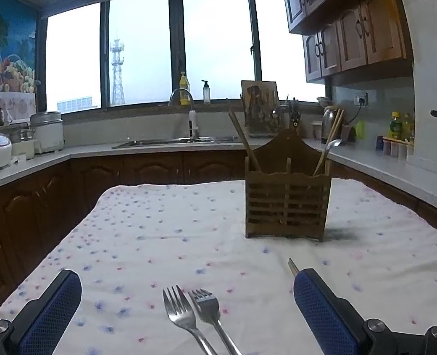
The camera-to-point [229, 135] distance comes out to 2.1 m.
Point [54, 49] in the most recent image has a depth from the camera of 2.0 m.
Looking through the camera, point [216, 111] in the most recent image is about 2.1 m away.
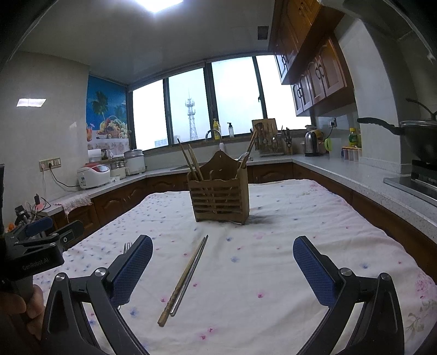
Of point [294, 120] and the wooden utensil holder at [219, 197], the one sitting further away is point [294, 120].
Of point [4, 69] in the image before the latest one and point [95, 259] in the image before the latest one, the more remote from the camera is point [4, 69] in the image before the latest one.
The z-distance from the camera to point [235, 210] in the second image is 0.4 m.
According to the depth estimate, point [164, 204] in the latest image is 0.6 m from the camera.
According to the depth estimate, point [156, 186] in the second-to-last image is 0.8 m from the camera.
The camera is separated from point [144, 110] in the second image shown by 2.3 m.
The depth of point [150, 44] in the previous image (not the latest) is 2.1 m.
